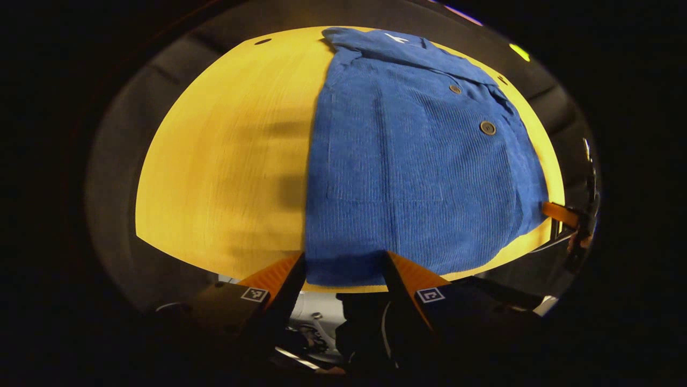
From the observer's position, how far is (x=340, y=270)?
0.456 feet

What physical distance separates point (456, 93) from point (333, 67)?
0.200 meters

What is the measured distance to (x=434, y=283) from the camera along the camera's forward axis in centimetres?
8.3

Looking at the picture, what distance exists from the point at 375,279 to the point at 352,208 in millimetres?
78

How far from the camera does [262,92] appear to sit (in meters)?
0.184

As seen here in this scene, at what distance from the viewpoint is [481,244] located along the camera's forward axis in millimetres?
136

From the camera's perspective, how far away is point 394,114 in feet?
0.546

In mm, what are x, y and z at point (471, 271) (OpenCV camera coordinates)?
(149, 99, 142)

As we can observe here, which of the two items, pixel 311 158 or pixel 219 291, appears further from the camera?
pixel 311 158

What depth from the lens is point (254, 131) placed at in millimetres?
168

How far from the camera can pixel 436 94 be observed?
0.180 metres

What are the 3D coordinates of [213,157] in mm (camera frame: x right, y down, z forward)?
(-160, -55, 162)

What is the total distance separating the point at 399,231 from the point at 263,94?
26.0cm

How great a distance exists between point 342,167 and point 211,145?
17.8 centimetres

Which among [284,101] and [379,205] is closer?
[379,205]

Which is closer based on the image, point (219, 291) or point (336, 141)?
point (219, 291)

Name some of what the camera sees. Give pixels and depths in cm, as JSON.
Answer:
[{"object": "garment", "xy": [418, 161], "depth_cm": 15.7}]

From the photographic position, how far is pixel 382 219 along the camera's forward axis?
0.478 feet
